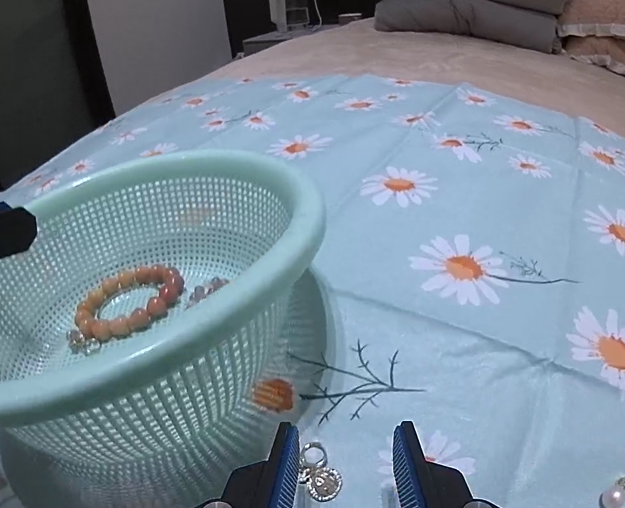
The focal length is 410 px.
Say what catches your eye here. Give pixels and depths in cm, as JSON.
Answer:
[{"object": "bedspread", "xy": [507, 343], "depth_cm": 18.4}, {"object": "silver earring", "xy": [321, 476], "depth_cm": 14.4}]

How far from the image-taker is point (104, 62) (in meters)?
1.49

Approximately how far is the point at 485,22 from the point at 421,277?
3.927ft

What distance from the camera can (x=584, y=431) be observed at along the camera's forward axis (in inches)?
5.56

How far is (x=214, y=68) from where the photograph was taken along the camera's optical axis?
80.83 inches

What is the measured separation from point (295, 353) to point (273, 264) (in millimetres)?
89

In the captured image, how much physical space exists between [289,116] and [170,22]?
172.0 centimetres

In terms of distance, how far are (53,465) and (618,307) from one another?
0.33 metres

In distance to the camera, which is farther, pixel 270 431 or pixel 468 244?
pixel 468 244

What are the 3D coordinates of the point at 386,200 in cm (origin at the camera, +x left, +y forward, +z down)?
(-5.3, 29.1, -3.9)

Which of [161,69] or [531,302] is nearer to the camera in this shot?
[531,302]

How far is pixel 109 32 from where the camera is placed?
4.752 ft

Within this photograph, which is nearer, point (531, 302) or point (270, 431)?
point (270, 431)

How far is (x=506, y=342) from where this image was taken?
185mm

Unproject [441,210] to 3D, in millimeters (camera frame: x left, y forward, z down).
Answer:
(-89, 276, -32)

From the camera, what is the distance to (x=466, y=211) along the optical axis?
27.5 centimetres

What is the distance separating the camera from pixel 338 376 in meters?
0.18

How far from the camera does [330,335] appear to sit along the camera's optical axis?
204mm
